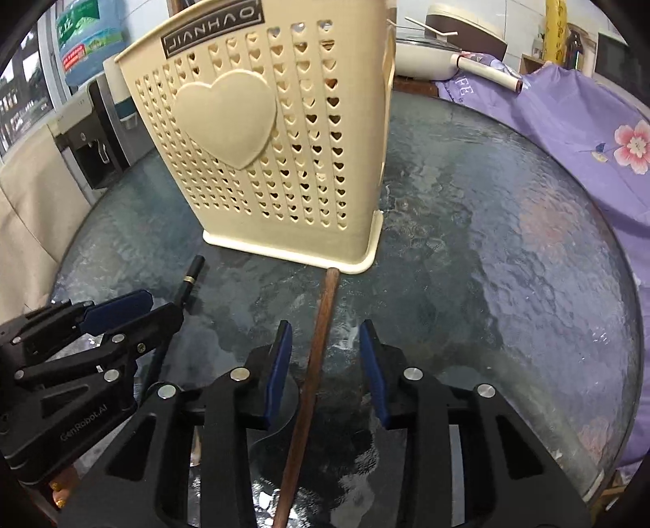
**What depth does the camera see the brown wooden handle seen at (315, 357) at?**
5.0 in from the camera.

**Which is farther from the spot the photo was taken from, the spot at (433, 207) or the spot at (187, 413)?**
The spot at (433, 207) is farther.

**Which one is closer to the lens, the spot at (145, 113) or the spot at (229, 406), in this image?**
The closer one is the spot at (229, 406).

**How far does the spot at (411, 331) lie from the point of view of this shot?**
Roughly 5.2 in from the viewpoint.

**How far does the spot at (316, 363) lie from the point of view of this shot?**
5.0 in from the camera.

